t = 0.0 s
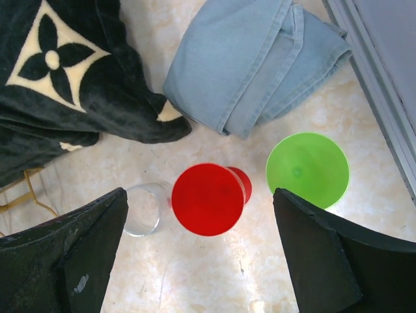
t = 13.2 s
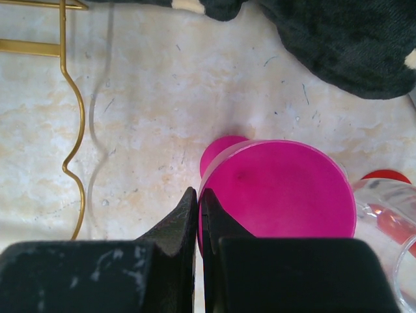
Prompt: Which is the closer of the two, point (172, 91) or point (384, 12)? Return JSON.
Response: {"result": "point (384, 12)"}

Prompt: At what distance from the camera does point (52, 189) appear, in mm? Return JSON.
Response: {"result_mm": 319}

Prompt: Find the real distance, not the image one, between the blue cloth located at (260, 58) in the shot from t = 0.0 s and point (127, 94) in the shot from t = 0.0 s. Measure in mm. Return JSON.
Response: {"result_mm": 216}

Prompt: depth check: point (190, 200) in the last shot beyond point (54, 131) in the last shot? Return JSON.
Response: {"result": false}

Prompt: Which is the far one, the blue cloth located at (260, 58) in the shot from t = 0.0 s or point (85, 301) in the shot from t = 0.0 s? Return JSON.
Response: {"result": "blue cloth located at (260, 58) in the shot from t = 0.0 s"}

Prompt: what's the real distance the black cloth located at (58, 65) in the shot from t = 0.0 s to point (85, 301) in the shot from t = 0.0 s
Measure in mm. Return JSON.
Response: {"result_mm": 344}

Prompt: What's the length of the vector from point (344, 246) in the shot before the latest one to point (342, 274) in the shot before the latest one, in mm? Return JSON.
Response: {"result_mm": 9}

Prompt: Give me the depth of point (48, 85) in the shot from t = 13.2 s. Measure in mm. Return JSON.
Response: {"result_mm": 300}

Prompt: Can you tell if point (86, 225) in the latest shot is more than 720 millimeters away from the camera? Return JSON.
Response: {"result": false}

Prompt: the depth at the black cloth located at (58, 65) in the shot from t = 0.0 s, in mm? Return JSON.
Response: {"result_mm": 345}

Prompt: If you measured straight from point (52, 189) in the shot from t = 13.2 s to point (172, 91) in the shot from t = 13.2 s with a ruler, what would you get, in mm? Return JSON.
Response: {"result_mm": 196}

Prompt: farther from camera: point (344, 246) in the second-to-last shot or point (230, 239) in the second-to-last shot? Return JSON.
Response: {"result": "point (230, 239) in the second-to-last shot"}

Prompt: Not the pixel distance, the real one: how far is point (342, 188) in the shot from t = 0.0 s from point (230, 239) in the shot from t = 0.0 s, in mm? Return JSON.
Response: {"result_mm": 233}

